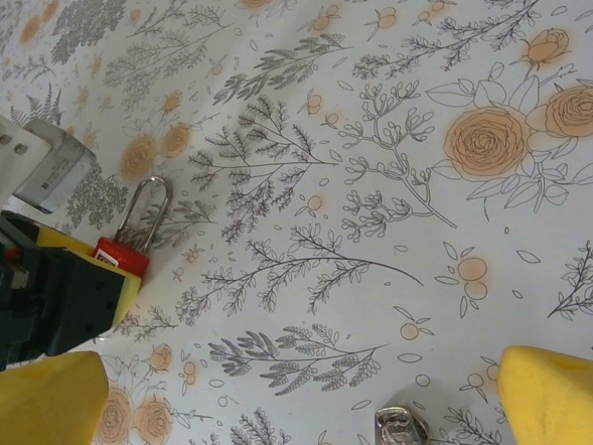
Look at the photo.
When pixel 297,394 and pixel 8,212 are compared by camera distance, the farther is pixel 8,212.
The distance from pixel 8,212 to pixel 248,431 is 0.199 m.
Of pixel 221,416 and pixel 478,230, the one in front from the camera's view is pixel 478,230.
